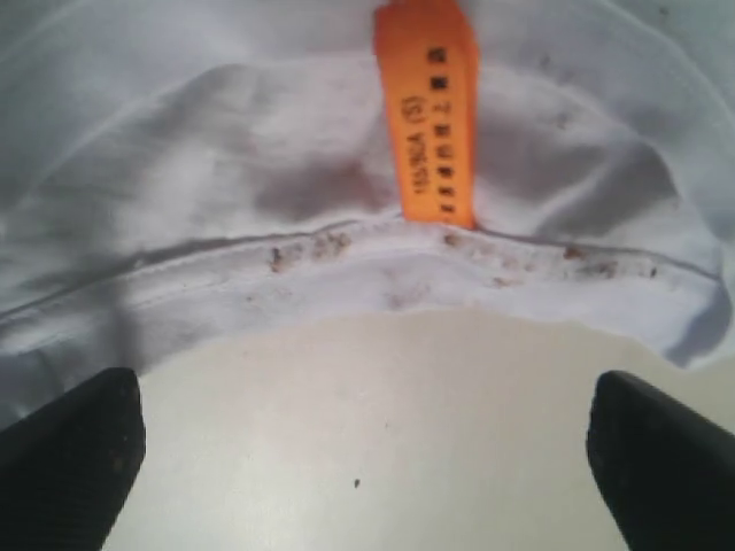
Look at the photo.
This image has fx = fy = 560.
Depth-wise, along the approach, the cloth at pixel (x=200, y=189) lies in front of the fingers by 0.3 in.
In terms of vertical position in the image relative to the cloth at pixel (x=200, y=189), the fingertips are further down.
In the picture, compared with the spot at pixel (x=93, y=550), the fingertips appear higher.
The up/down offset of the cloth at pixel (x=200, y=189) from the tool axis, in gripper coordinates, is 1.8 in up.
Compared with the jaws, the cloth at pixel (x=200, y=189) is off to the left.
